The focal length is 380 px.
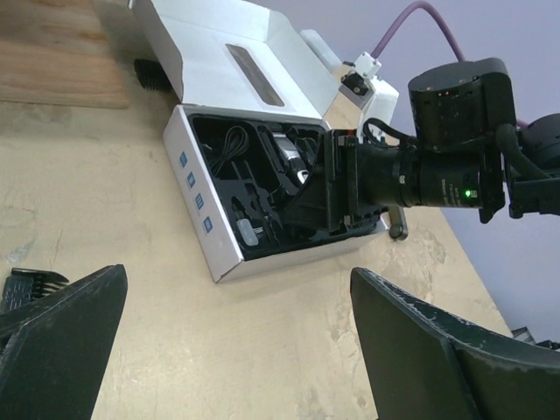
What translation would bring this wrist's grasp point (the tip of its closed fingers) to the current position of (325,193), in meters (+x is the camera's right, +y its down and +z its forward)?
(0.062, -0.042, 0.230)

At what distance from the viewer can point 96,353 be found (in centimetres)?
11.6

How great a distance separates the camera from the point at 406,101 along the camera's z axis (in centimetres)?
93.2

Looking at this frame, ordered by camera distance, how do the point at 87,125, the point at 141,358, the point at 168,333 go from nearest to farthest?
1. the point at 141,358
2. the point at 168,333
3. the point at 87,125

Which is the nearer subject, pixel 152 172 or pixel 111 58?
pixel 152 172

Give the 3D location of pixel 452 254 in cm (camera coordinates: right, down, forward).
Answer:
(34.0, 8.7, 76.0)

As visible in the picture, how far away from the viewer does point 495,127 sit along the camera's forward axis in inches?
11.52

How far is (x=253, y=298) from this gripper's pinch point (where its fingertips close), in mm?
298

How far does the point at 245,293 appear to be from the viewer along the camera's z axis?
0.432 meters

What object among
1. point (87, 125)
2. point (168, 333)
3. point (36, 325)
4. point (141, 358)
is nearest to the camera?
point (36, 325)

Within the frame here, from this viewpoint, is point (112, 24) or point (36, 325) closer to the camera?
point (36, 325)

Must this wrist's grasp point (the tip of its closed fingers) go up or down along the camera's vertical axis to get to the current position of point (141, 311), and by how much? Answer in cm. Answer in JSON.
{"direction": "down", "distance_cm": 7.2}

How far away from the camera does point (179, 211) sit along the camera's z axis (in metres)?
0.437

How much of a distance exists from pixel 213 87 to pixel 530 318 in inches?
28.68

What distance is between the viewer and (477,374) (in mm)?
67

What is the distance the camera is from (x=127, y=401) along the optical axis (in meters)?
0.306

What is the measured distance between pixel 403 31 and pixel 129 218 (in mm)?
843

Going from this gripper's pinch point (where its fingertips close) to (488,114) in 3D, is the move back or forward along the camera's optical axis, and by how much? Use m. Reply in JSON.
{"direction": "forward", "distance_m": 0.140}

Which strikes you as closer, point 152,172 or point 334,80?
point 152,172

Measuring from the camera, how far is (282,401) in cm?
38.9

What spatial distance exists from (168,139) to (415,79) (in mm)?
292

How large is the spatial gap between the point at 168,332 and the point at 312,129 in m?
0.381

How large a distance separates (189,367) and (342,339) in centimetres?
21.1

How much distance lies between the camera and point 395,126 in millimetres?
954

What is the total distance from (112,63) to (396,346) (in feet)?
1.661

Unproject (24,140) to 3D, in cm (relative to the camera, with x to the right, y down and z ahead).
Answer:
(-26.3, -7.2, 37.0)

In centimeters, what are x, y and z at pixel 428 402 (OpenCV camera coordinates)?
(3.3, 4.3, 8.4)
